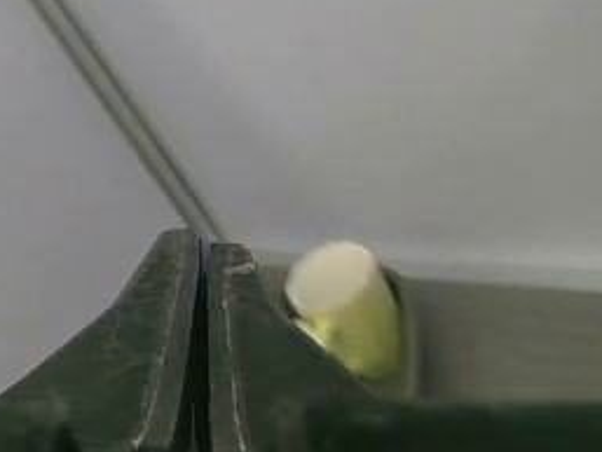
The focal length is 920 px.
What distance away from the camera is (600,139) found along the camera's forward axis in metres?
0.752

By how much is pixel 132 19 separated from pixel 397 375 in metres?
0.441

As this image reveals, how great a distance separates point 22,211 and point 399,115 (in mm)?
402

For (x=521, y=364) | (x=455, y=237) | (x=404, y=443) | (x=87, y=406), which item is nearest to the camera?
(x=404, y=443)

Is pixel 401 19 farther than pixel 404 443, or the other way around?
pixel 401 19

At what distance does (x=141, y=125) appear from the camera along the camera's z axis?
1.041m

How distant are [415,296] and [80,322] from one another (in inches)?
14.28

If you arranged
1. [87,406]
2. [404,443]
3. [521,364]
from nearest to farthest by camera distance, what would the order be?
[404,443] < [87,406] < [521,364]

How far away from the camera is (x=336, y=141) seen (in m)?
0.915

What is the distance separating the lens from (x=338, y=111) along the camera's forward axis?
2.880 ft

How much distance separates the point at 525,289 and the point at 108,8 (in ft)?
1.636

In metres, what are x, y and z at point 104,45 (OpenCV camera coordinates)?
(-0.216, -0.198, 0.983)

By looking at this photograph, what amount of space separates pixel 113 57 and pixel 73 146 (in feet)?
0.354

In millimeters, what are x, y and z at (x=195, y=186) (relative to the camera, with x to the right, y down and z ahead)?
(-128, -49, 1099)

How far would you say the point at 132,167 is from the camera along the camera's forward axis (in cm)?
105.2

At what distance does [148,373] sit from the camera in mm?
89

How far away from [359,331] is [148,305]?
718 mm

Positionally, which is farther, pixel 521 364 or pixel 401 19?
pixel 521 364

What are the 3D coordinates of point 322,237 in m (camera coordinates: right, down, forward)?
(0.022, 0.012, 1.050)

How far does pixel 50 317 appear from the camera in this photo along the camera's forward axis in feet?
3.186

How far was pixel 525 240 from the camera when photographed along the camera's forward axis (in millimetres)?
882

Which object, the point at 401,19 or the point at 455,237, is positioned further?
the point at 455,237

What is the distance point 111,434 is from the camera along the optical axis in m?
0.073
